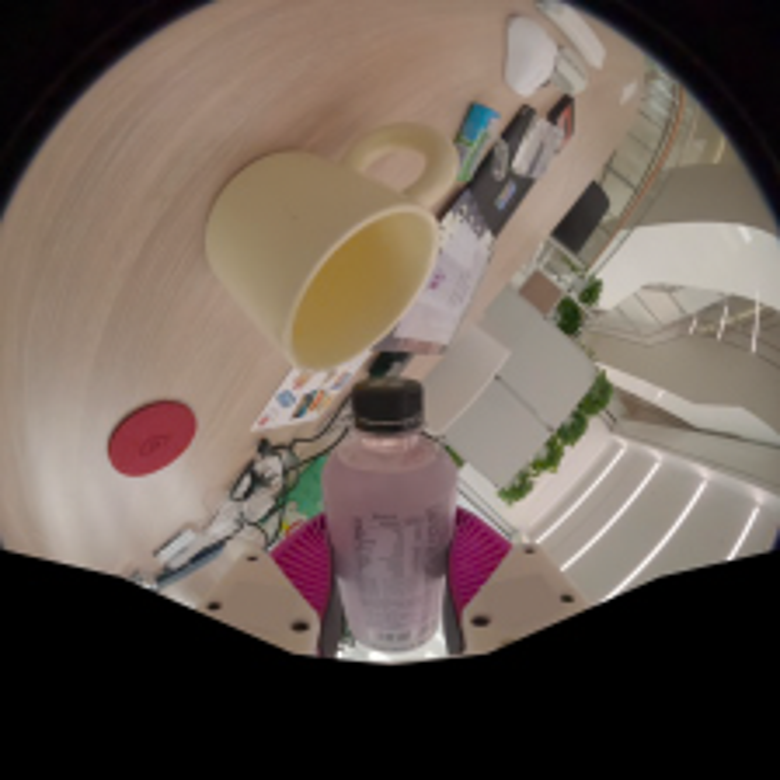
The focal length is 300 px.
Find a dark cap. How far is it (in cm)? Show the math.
Pixel: (391, 405)
Edges: (353, 403), (423, 403)
Size in the image = 423 − 353 = 70 px
Actual size ≈ 2.3 cm
Depth = focal length × actual size / size in the image = 300 × 2.3 / 70 = 9.9 cm
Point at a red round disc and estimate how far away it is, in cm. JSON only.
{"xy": [151, 437], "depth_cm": 18.2}
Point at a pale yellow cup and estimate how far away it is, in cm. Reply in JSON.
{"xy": [322, 252], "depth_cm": 9.3}
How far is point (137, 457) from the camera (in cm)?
17.8
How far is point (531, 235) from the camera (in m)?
0.621
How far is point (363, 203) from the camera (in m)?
0.096
